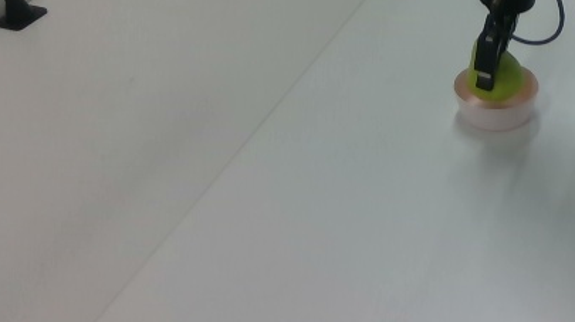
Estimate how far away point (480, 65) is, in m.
1.090
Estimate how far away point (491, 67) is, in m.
1.079
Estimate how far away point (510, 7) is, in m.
1.052
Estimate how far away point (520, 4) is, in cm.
105.2
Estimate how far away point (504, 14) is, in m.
1.059
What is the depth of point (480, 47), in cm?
106.2
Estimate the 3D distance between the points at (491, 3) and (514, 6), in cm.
2.8
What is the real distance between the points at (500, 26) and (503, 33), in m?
0.021
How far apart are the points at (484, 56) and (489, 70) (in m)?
0.023
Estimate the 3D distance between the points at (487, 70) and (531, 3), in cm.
9.9
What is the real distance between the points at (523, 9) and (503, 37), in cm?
5.5
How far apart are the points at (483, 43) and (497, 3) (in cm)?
5.1
